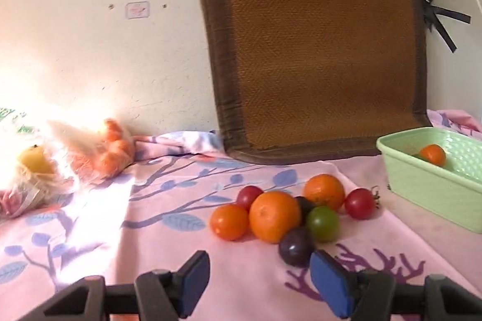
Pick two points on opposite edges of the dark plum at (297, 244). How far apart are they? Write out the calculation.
Actual span ≈ 3.0 cm
Edges: (288, 264), (306, 226)
Span in pixels = √((306 - 288)² + (264 - 226)²) = 42 px
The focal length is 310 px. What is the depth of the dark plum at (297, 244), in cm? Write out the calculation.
Depth = focal length · actual span / span in pixels = 310 · 3.0 / 42 = 22.1 cm
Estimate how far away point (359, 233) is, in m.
0.251
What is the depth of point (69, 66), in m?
0.355
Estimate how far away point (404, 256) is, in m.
0.222
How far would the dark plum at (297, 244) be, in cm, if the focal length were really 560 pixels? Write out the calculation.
Depth = focal length · actual span / span in pixels = 560 · 3.0 / 42 = 40.0 cm
